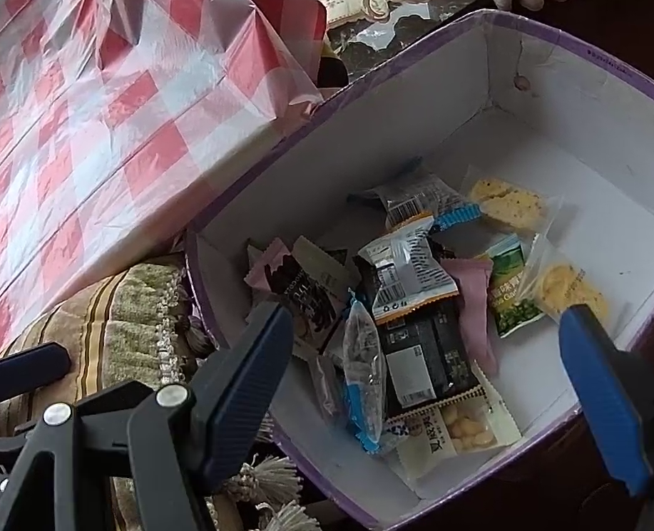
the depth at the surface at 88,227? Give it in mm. 312
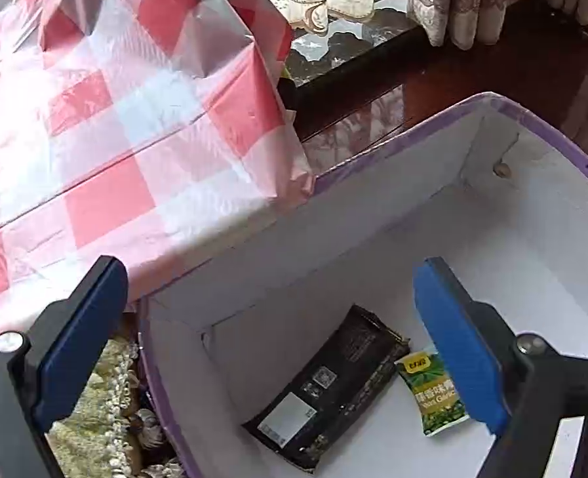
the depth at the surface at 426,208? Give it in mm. 365
